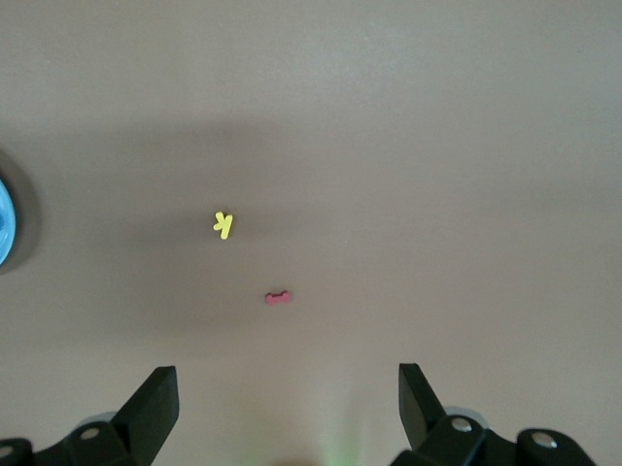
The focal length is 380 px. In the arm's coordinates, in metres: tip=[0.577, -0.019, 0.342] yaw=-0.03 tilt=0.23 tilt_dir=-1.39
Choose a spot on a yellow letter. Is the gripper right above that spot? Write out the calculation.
Yellow letter: at (224, 225)
Spot straight below the gripper: (288, 192)
Error right in the picture ≈ -0.084 m
Error up in the picture ≈ -0.041 m
Picture right, in the arm's axes = (cos(yaw), sin(yaw)) = (cos(-0.03), sin(-0.03)) = (1.000, -0.030)
Picture up, in the arm's axes = (-sin(yaw), cos(yaw)) = (0.030, 1.000)
Move = error right * picture right + error up * picture up = -0.084 * (1.000, -0.030) + (-0.041) * (0.030, 1.000) = (-0.085, -0.038) m
Target = tip + move = (0.577, -0.019) + (-0.085, -0.038) = (0.492, -0.057) m
Distance to move = sqrt((-0.085)^2 + (-0.038)^2) = 0.093 m
Lined up (within 0.02 m)? 0.093 >= 0.02, so no
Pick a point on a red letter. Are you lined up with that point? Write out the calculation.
Red letter: at (278, 297)
Spot straight below the gripper: (288, 192)
Error right in the picture ≈ -0.019 m
Error up in the picture ≈ -0.154 m
Picture right, in the arm's axes = (cos(yaw), sin(yaw)) = (cos(-0.03), sin(-0.03)) = (1.000, -0.030)
Picture up, in the arm's axes = (-sin(yaw), cos(yaw)) = (0.030, 1.000)
Move = error right * picture right + error up * picture up = -0.019 * (1.000, -0.030) + (-0.154) * (0.030, 1.000) = (-0.024, -0.153) m
Target = tip + move = (0.577, -0.019) + (-0.024, -0.153) = (0.553, -0.172) m
Distance to move = sqrt((-0.024)^2 + (-0.153)^2) = 0.155 m
Lined up (within 0.02 m)? 0.155 >= 0.02, so no
